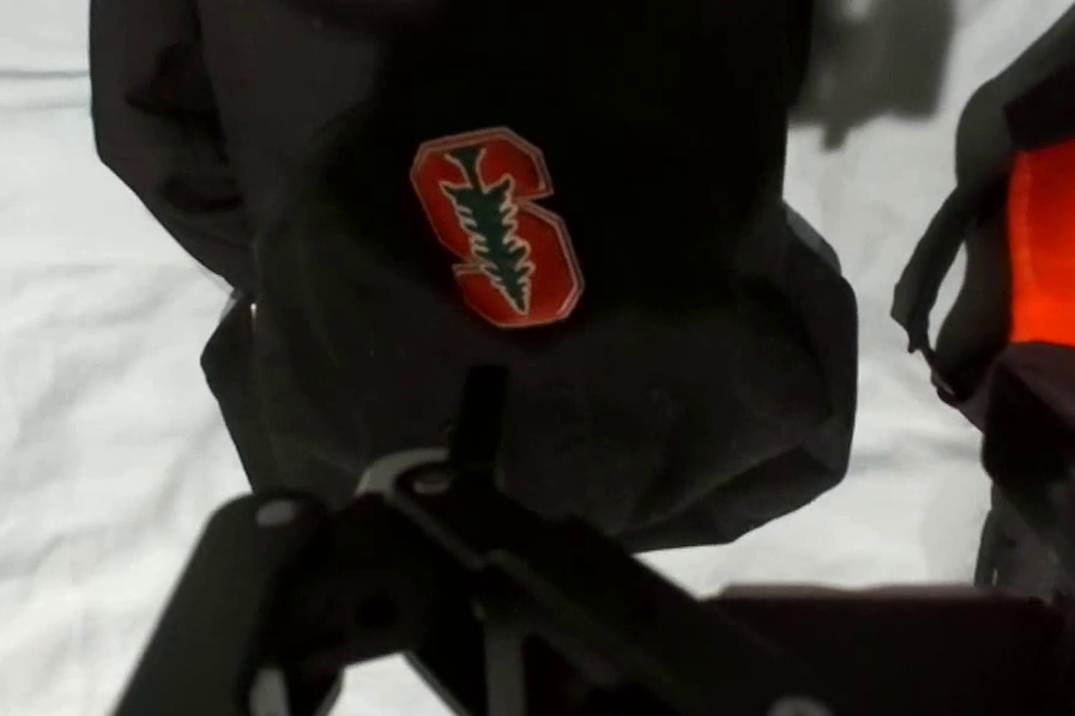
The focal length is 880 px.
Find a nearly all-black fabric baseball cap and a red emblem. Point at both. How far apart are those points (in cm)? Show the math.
Nearly all-black fabric baseball cap: pixel (448, 77), depth ≈ 20.9 cm
Red emblem: pixel (481, 179), depth ≈ 21.3 cm
Difference in the image plane ≈ 2.5 cm
Depth difference = 21.3 - 20.9 = 0.4 cm
Total distance = sqrt(difference in the image plane^2 + depth difference^2) = sqrt(2.5^2 + 0.4^2) = 2.5 cm
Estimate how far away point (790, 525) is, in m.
0.345
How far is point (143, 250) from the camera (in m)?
0.304
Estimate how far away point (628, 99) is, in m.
0.211
